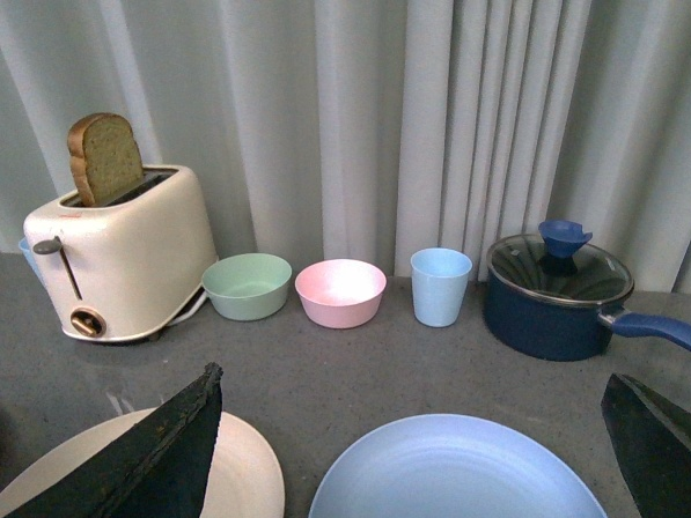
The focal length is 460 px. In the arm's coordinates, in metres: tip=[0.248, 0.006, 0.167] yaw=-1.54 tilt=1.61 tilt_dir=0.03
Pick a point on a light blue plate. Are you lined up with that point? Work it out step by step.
Light blue plate: pixel (463, 491)
Going straight down, the gripper lands: below the picture
Gap right in the picture ≈ 0.061 m
Gap up in the picture ≈ 0.178 m
Picture right, in the arm's axes = (cos(yaw), sin(yaw)) = (cos(-1.54), sin(-1.54)) = (0.031, -1.000)
Picture up, in the arm's axes = (-sin(yaw), cos(yaw)) = (1.000, 0.031)
Move = gap right * picture right + gap up * picture up = 0.061 * (0.031, -1.000) + 0.178 * (1.000, 0.031) = (0.180, -0.055) m
Goal = tip + move = (0.248, 0.006) + (0.180, -0.055) = (0.428, -0.049) m
Length of the move = sqrt(0.180^2 + (-0.055)^2) = 0.188 m
Lined up (within 0.02 m)? 0.188 >= 0.02, so no
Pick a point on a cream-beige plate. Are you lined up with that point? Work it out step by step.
Cream-beige plate: pixel (249, 487)
Going straight down, the gripper lands: below the picture
Gap right in the picture ≈ -0.114 m
Gap up in the picture ≈ 0.173 m
Picture right, in the arm's axes = (cos(yaw), sin(yaw)) = (cos(-1.54), sin(-1.54)) = (0.031, -1.000)
Picture up, in the arm's axes = (-sin(yaw), cos(yaw)) = (1.000, 0.031)
Move = gap right * picture right + gap up * picture up = -0.114 * (0.031, -1.000) + 0.173 * (1.000, 0.031) = (0.169, 0.119) m
Goal = tip + move = (0.248, 0.006) + (0.169, 0.119) = (0.417, 0.125) m
Length of the move = sqrt(0.169^2 + 0.119^2) = 0.207 m
Lined up (within 0.02 m)? 0.207 >= 0.02, so no
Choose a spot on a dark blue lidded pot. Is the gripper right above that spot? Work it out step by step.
Dark blue lidded pot: pixel (561, 295)
Going straight down, the gripper lands: below the picture
Gap right in the picture ≈ 0.190 m
Gap up in the picture ≈ 0.351 m
Picture right, in the arm's axes = (cos(yaw), sin(yaw)) = (cos(-1.54), sin(-1.54)) = (0.031, -1.000)
Picture up, in the arm's axes = (-sin(yaw), cos(yaw)) = (1.000, 0.031)
Move = gap right * picture right + gap up * picture up = 0.190 * (0.031, -1.000) + 0.351 * (1.000, 0.031) = (0.357, -0.179) m
Goal = tip + move = (0.248, 0.006) + (0.357, -0.179) = (0.605, -0.173) m
Length of the move = sqrt(0.357^2 + (-0.179)^2) = 0.399 m
Lined up (within 0.02 m)? 0.399 >= 0.02, so no
